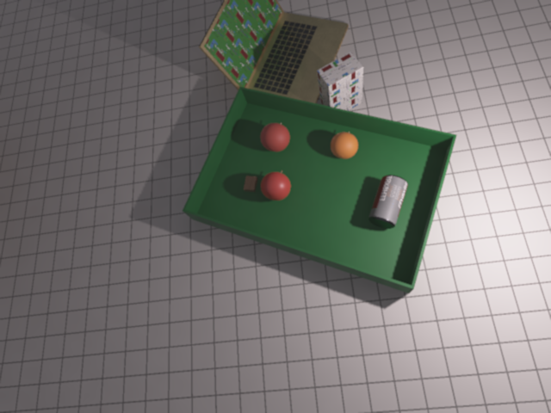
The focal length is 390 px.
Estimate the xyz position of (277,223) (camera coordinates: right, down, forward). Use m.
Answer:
(0.006, 0.045, 1.051)

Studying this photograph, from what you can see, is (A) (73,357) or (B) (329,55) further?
(B) (329,55)

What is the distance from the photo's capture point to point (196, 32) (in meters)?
1.341

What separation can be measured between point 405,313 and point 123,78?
114.0 cm

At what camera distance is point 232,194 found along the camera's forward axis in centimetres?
110.5

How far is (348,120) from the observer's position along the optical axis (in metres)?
1.079

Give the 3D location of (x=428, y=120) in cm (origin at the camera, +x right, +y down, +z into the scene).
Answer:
(41.9, -23.5, 107.8)

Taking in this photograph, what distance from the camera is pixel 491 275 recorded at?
917mm

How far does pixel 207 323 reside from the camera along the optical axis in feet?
3.271

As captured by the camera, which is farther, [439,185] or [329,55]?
[329,55]

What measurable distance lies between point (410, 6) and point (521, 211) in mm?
708

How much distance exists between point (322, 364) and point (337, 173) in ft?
1.597

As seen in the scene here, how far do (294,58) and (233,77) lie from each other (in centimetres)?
20.3

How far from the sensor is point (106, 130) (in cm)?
126.6

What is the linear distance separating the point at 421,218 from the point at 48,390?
1047mm

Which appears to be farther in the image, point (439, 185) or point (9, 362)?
point (9, 362)

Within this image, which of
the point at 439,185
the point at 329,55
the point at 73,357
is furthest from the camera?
the point at 329,55

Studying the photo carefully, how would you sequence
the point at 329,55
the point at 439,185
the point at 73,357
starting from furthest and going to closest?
the point at 329,55, the point at 73,357, the point at 439,185

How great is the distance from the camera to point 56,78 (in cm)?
138.5

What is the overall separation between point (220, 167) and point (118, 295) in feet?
1.478

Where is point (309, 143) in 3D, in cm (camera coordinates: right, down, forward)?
(9.6, -18.0, 111.6)

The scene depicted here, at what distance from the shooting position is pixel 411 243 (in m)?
0.972

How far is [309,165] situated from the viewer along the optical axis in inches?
43.00
